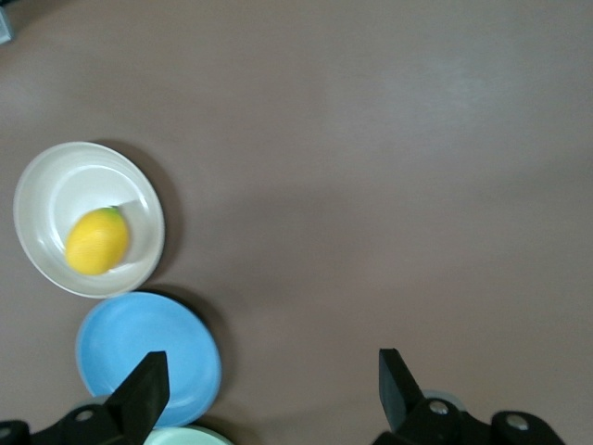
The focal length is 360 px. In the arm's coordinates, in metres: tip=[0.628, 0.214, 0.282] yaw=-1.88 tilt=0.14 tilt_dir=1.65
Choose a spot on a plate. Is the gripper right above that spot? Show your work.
Plate: at (51, 181)
Spot straight below the gripper: (318, 233)
Offset right in the image ≈ -0.333 m
Offset up in the image ≈ 0.068 m
Image right, in the arm's axes = (cos(yaw), sin(yaw)) = (cos(-1.88), sin(-1.88)) = (-0.304, -0.953)
Image up, in the arm's axes = (-sin(yaw), cos(yaw)) = (0.953, -0.304)
Move = offset right * image right + offset up * image up = -0.333 * (-0.304, -0.953) + 0.068 * (0.953, -0.304) = (0.166, 0.297) m
Goal = tip + move = (0.628, 0.214) + (0.166, 0.297) = (0.794, 0.511) m
Length of the move = sqrt(0.166^2 + 0.297^2) = 0.340 m
Lined up (within 0.02 m)? 0.340 >= 0.02, so no
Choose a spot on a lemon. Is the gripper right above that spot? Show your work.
Lemon: at (97, 241)
Spot straight below the gripper: (318, 233)
Offset right in the image ≈ -0.254 m
Offset up in the image ≈ -0.001 m
Image right, in the arm's axes = (cos(yaw), sin(yaw)) = (cos(-1.88), sin(-1.88)) = (-0.304, -0.953)
Image up, in the arm's axes = (-sin(yaw), cos(yaw)) = (0.953, -0.304)
Move = offset right * image right + offset up * image up = -0.254 * (-0.304, -0.953) + (-0.001) * (0.953, -0.304) = (0.076, 0.242) m
Goal = tip + move = (0.628, 0.214) + (0.076, 0.242) = (0.704, 0.456) m
Length of the move = sqrt(0.076^2 + 0.242^2) = 0.254 m
Lined up (within 0.02 m)? 0.254 >= 0.02, so no
